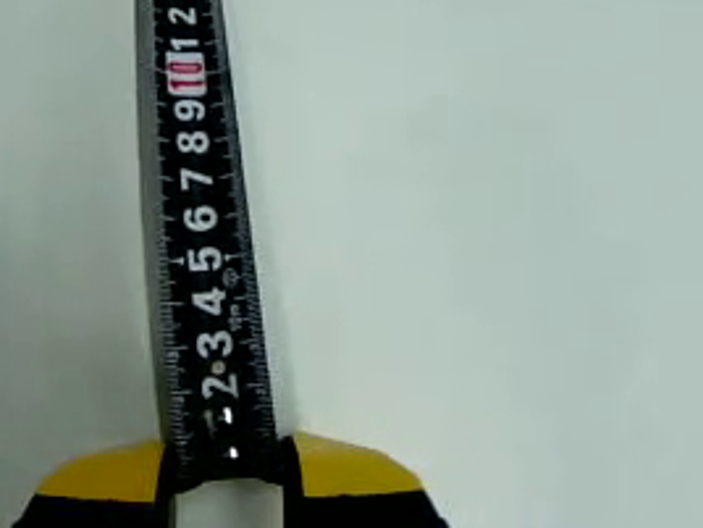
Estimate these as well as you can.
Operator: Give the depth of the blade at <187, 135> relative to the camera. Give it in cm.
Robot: 12.7 cm.
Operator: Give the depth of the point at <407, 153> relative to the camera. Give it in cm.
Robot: 15.5 cm.
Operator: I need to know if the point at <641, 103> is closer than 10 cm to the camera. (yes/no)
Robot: No.
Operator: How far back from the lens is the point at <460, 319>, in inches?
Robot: 5.9 in.
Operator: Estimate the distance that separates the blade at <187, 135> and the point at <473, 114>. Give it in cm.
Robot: 8.6 cm.
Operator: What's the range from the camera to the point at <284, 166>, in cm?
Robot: 14.8 cm.
